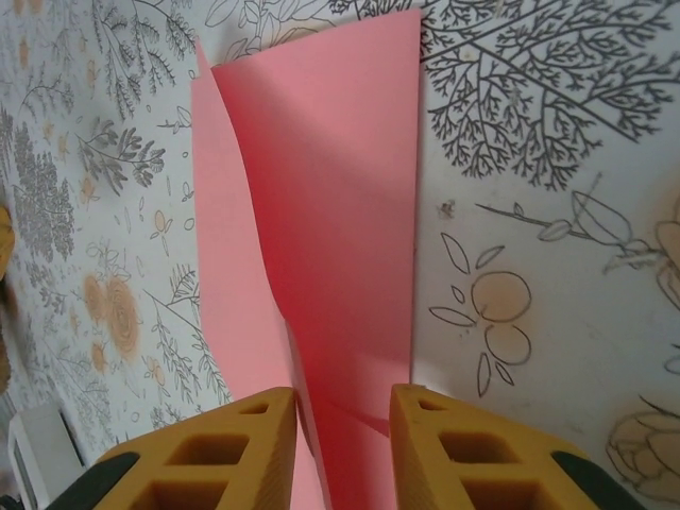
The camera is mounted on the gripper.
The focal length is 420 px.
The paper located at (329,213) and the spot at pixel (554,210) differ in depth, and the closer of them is the spot at pixel (554,210).
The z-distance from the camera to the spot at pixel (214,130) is 15 centimetres.
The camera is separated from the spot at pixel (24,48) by 29 centimetres.
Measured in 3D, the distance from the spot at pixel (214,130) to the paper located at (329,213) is 6 centimetres.
